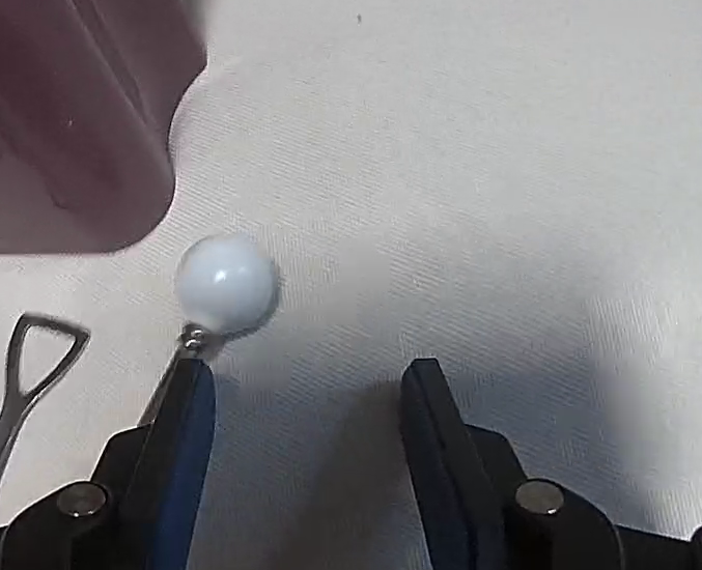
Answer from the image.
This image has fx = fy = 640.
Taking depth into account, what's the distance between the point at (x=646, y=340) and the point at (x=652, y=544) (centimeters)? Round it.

6 centimeters.

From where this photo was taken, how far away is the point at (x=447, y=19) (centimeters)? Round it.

18 centimeters.

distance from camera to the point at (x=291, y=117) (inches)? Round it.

7 inches.

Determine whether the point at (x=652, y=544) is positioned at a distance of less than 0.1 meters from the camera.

Yes.

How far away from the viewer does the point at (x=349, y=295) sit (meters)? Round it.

0.14 meters.

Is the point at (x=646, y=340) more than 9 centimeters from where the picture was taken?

Yes.

